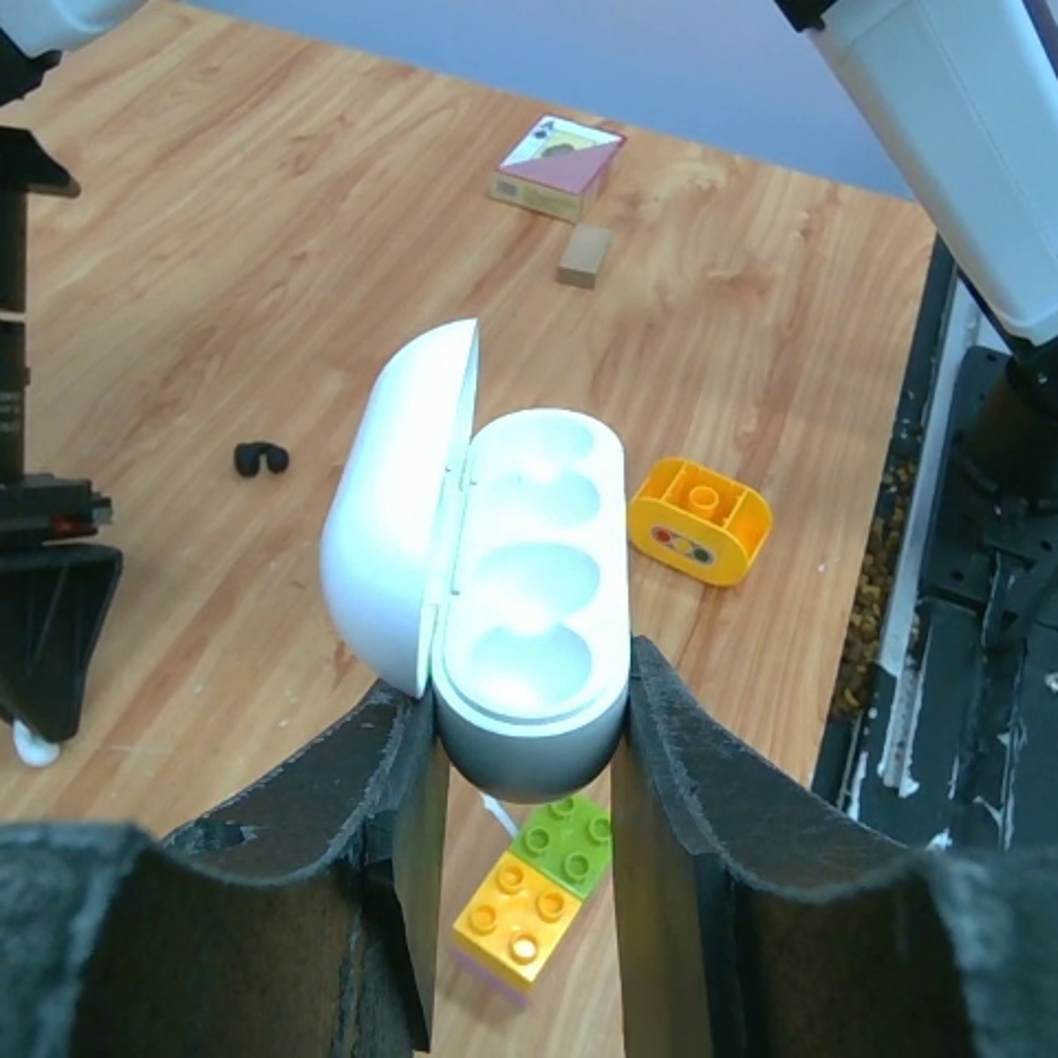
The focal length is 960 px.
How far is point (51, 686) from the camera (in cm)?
34.9
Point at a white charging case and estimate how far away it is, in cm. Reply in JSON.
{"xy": [477, 545], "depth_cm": 12.1}
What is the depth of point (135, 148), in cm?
65.0
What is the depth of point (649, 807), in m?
0.09
